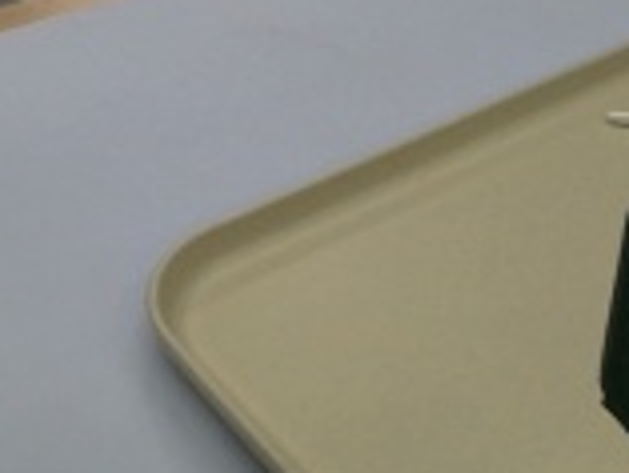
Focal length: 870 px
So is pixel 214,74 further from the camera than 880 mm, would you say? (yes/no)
no
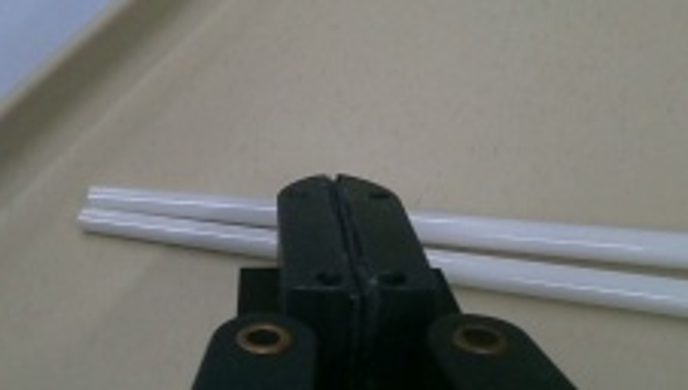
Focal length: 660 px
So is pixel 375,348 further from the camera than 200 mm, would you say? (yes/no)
no
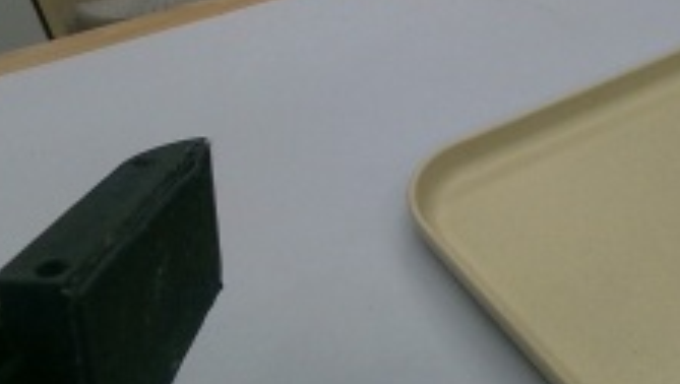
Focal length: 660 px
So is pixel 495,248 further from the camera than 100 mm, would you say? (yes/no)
yes
